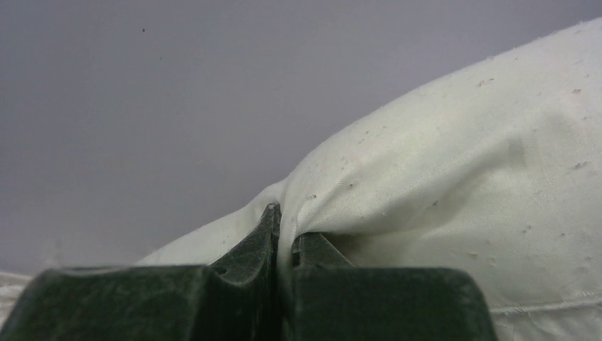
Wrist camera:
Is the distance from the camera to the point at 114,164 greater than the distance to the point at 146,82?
yes
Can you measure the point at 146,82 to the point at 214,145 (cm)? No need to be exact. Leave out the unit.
11
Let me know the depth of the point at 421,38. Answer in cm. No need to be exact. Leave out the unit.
31
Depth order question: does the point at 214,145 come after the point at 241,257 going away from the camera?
yes
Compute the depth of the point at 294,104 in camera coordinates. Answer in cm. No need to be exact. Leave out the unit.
36
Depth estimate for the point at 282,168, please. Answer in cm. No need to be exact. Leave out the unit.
41
